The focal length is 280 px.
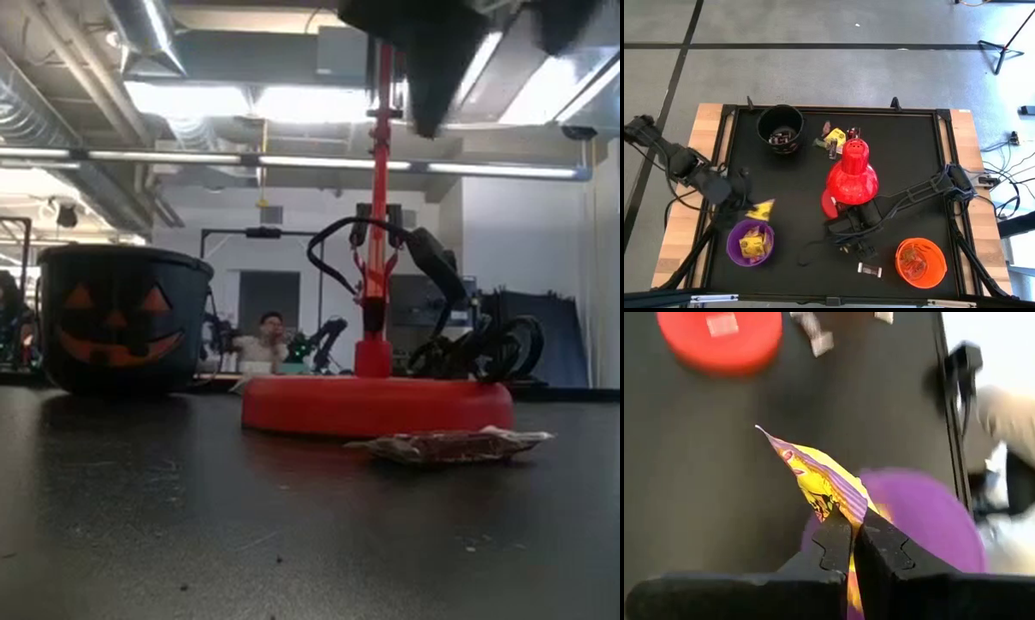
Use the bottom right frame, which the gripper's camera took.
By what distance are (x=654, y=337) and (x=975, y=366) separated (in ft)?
1.343

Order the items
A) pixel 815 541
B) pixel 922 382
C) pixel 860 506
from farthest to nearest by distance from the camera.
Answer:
pixel 922 382 > pixel 860 506 > pixel 815 541

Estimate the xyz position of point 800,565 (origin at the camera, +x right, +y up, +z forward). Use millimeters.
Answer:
(-7, -22, 60)

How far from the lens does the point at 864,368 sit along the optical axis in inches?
15.51

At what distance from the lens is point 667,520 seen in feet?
0.891

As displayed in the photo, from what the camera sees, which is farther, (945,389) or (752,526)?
(945,389)

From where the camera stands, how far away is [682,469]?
0.289 meters

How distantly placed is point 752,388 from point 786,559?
0.206m

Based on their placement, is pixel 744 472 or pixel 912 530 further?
pixel 744 472

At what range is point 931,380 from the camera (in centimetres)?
42.5

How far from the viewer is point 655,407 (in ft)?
0.976

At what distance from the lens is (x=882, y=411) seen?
0.384 m

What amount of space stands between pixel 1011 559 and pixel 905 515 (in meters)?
0.465

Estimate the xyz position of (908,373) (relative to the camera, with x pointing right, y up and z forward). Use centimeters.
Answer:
(11.6, 13.5, 41.5)

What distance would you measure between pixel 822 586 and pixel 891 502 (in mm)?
214

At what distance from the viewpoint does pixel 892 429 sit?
0.380m

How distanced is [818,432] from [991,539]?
0.482 meters

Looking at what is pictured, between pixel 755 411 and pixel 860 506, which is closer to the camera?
pixel 860 506

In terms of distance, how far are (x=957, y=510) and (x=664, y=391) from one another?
0.326m

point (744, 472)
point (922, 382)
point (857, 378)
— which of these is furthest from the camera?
point (922, 382)

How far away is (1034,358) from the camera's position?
1.826 metres

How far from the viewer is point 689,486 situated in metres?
0.286

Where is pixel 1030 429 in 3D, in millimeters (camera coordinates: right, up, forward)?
(487, 90, 694)
